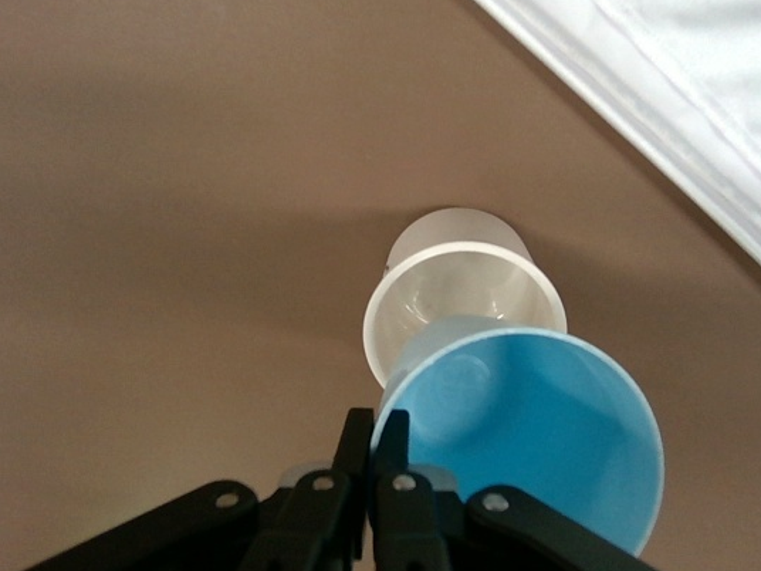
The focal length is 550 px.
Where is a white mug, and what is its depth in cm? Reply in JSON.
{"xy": [455, 290], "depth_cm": 33.2}
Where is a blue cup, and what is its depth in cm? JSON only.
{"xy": [537, 429], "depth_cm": 20.0}
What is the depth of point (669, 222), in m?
0.321
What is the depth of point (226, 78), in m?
0.308
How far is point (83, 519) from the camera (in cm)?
41.2
